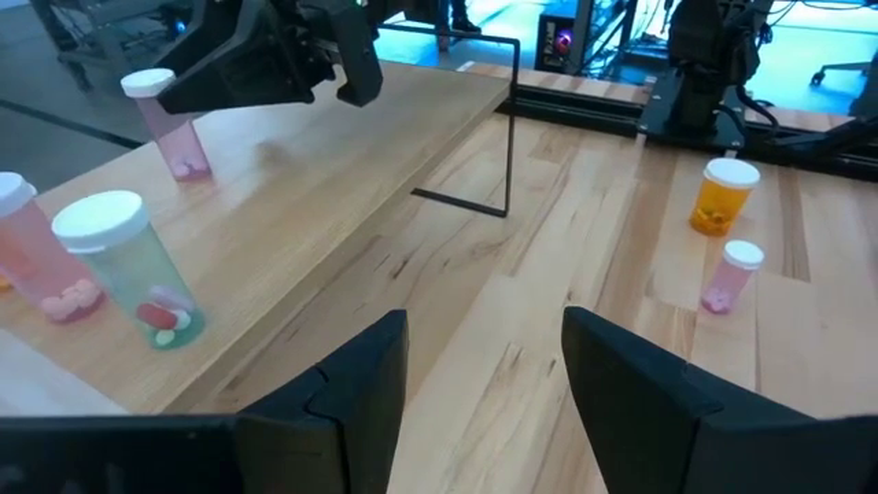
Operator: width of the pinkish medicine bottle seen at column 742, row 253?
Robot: 0.9 inches, roughly.
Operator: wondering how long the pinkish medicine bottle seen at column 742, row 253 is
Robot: 2.6 inches end to end.
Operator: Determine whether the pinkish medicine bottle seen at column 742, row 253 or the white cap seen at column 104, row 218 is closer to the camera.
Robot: The white cap is closest.
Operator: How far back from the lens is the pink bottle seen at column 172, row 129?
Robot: I'd say 10.2 inches.
